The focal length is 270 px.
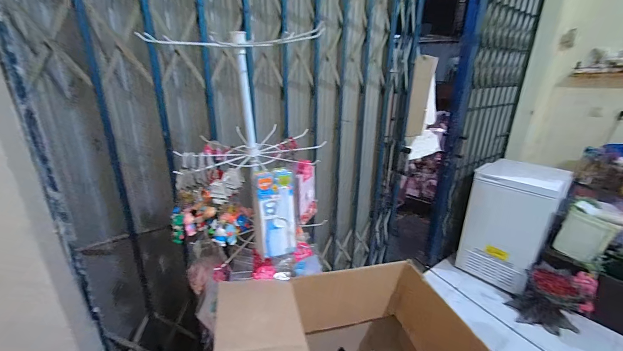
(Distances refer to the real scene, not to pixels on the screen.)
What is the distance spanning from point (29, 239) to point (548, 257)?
2.662 m

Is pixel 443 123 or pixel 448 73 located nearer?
pixel 448 73

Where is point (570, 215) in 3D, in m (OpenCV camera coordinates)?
(1.675, 0.257, 1.754)

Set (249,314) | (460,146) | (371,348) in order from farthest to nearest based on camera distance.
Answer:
(460,146) > (371,348) > (249,314)

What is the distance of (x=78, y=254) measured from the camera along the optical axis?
29.52 inches

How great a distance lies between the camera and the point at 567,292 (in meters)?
1.607

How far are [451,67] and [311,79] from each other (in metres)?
1.272

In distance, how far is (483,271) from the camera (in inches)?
77.03

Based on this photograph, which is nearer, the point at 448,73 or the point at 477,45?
the point at 477,45

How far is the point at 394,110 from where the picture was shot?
141.4 centimetres

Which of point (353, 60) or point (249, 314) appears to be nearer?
point (249, 314)

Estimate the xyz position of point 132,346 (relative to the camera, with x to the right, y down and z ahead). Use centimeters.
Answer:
(-61.4, 58.7, 93.4)

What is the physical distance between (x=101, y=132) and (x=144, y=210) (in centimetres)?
27.7

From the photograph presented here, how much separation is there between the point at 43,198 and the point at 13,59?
32.1cm

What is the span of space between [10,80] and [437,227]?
7.744 feet

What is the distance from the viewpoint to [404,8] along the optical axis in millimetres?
1238

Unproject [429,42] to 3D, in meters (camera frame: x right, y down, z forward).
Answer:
(0.807, -0.908, 1.859)

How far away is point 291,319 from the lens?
1.802ft

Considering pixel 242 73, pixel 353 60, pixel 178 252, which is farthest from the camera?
pixel 353 60

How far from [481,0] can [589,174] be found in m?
1.435

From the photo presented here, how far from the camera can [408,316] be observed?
691 millimetres

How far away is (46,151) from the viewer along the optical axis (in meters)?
0.696

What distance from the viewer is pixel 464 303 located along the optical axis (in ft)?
6.058
